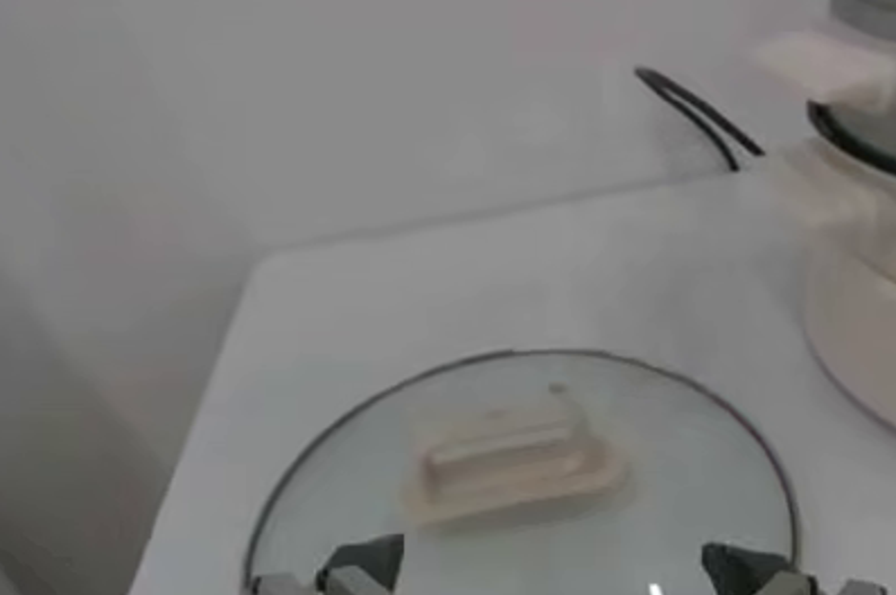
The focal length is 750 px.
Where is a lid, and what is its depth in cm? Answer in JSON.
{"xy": [554, 467], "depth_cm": 34.9}
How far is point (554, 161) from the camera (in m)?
0.636
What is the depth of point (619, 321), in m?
0.501
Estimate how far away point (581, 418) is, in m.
0.345
